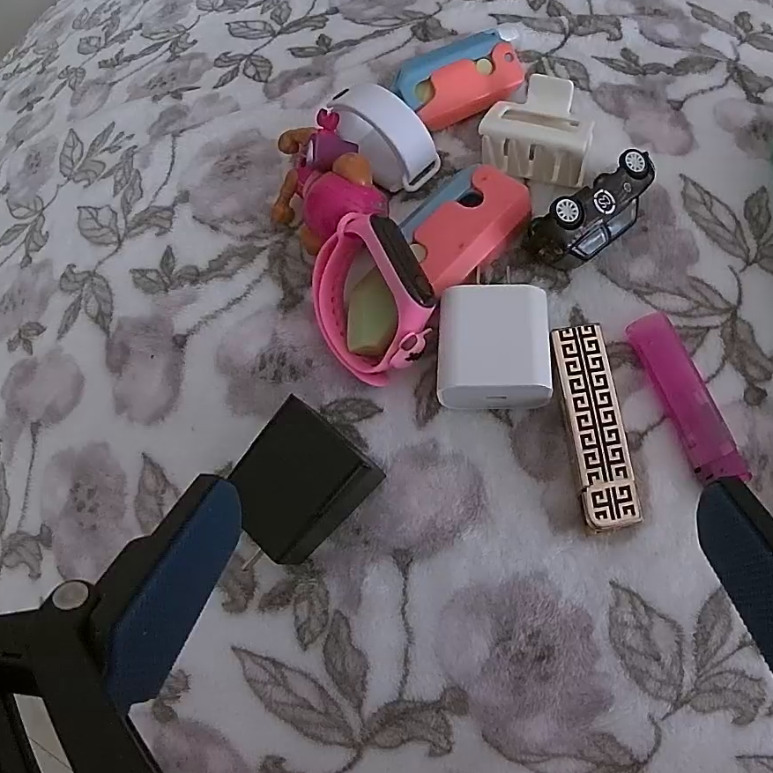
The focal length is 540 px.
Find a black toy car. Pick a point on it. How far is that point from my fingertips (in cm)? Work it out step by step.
Where the fingertips would meet: at (464, 465), depth ≈ 13.1 cm
Black toy car: at (598, 213), depth ≈ 21.7 cm
Forward = object depth - fingertip depth = 21.7 - 13.1 = 8.6 cm
Right of the fingertips ≈ 5.5 cm
Down from the fingertips ≈ -8.1 cm
Straight-line distance = √(forward² + right² + down²) = √(8.6² + 5.5² + (-8.1)²) = 13.0 cm
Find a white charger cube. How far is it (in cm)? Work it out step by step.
Location: (494, 333)
Edges: (439, 347), (549, 347)
Size in the image = 549 - 439 = 110 px
Real size ≈ 4.0 cm
Distance from the camera = focal length × real size / size in the image = 540 × 4.0 / 110 = 19.6 cm
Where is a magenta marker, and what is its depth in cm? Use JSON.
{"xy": [710, 449], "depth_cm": 18.9}
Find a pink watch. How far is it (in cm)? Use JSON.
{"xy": [358, 230], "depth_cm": 20.6}
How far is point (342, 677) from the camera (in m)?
0.17
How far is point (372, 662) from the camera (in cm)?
17.0
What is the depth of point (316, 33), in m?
0.33
